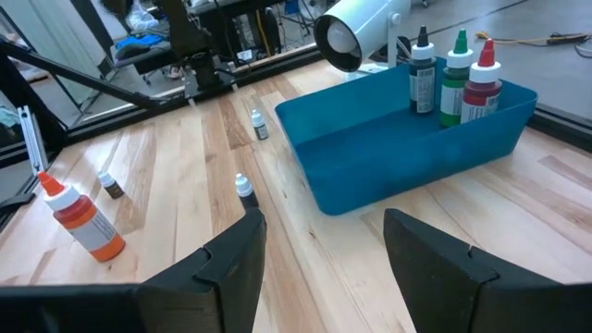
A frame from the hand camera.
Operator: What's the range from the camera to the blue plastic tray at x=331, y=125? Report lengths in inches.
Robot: 18.0 in
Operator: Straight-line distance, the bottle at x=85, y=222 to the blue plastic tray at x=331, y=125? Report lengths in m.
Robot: 0.334 m
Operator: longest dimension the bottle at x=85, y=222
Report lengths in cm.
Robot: 11.9 cm
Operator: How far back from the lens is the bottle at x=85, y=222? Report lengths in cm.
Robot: 31.5 cm
